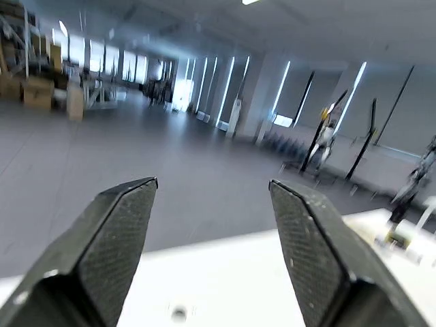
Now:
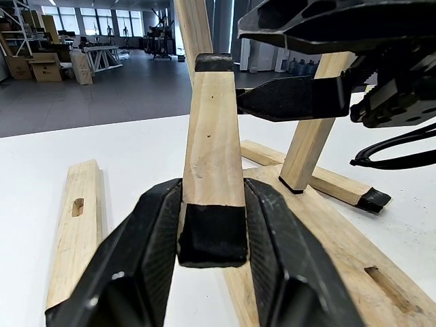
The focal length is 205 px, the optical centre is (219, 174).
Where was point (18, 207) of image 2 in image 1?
out of view
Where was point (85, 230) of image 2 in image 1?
out of view
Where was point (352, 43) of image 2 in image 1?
moved
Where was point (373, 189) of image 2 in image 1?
out of view
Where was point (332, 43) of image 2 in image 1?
moved
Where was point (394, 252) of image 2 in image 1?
out of view
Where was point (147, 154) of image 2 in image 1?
out of view
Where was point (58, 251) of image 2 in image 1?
out of view
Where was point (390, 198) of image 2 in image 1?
out of view
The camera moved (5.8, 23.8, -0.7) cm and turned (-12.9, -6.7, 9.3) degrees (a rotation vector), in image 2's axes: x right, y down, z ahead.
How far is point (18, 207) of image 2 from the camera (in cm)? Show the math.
Match in image 1: out of view, so can't triangulate
Depth ≈ 25.6 cm
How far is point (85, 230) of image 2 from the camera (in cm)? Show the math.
Match in image 1: out of view, so can't triangulate
Depth ≈ 20.2 cm
